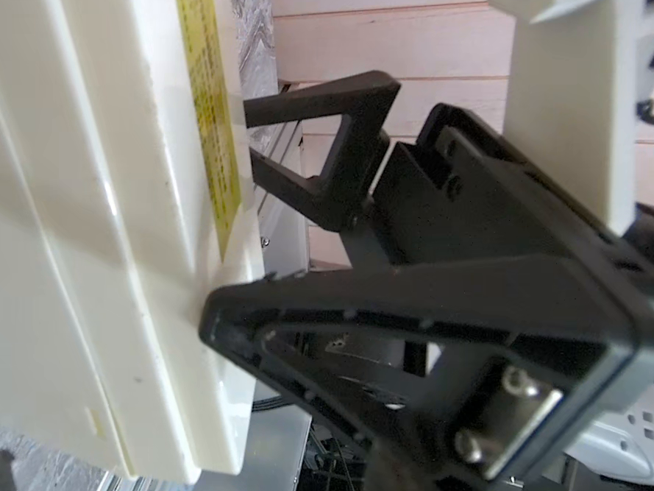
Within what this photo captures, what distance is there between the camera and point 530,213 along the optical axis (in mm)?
141

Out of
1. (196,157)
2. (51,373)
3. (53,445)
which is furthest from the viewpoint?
(53,445)

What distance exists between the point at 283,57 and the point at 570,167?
1.563 ft

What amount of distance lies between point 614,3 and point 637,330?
6.4cm

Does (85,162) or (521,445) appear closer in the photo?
(85,162)

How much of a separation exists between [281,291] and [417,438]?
48 mm

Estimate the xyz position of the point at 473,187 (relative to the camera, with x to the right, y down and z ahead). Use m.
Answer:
(0.041, -0.017, 0.164)

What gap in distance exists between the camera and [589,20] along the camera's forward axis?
0.131 m

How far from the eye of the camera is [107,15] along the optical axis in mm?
78

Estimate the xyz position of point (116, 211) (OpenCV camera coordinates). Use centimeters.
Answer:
(-4.7, -0.7, 10.4)

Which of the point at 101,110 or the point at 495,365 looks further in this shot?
the point at 495,365

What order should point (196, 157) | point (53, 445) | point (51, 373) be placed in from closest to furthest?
point (196, 157) < point (51, 373) < point (53, 445)

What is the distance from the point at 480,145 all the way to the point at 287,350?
101 millimetres

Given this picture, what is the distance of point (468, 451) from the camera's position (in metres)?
0.131

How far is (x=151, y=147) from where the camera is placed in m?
0.095

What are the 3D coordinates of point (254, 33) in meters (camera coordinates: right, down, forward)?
(-0.064, -0.175, 0.421)

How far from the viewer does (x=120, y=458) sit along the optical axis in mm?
159

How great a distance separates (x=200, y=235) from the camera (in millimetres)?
117

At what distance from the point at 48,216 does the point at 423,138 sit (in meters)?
0.144

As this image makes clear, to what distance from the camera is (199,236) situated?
11.6 centimetres

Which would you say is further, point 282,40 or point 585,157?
point 282,40

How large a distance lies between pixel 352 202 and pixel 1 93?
0.516ft

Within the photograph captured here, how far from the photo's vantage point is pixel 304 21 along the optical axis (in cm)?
54.8
